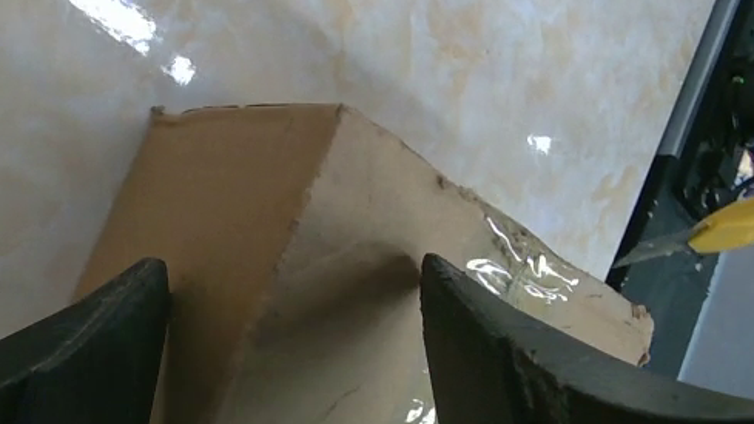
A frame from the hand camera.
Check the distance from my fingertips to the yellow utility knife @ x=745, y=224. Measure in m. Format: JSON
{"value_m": 0.117}
